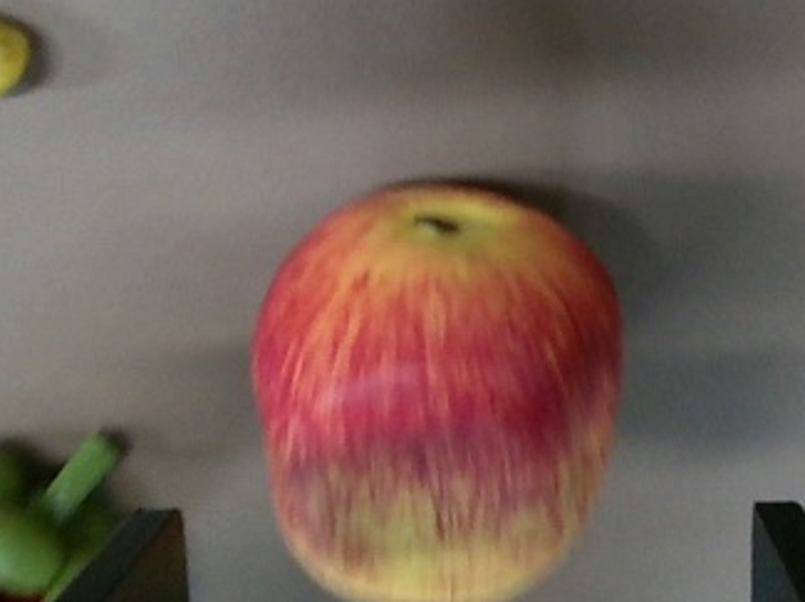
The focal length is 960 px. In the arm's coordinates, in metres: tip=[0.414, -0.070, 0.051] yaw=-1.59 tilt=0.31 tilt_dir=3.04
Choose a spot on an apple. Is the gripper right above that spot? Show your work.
Apple: at (437, 345)
Where the gripper would land: (475, 527)
Gap right in the picture ≈ -0.005 m
Gap up in the picture ≈ 0.037 m
Picture right, in the arm's axes = (cos(yaw), sin(yaw)) = (cos(-1.59), sin(-1.59)) = (-0.019, -1.000)
Picture up, in the arm's axes = (-sin(yaw), cos(yaw)) = (1.000, -0.019)
Move = gap right × picture right + gap up × picture up = -0.005 × (-0.019, -1.000) + 0.037 × (1.000, -0.019) = (0.037, 0.004) m
Goal = tip + move = (0.414, -0.070) + (0.037, 0.004) = (0.451, -0.066) m
Distance to move = √(0.037² + 0.004²) = 0.037 m
Lined up (within 0.02 m)? 0.037 ≥ 0.02, so no
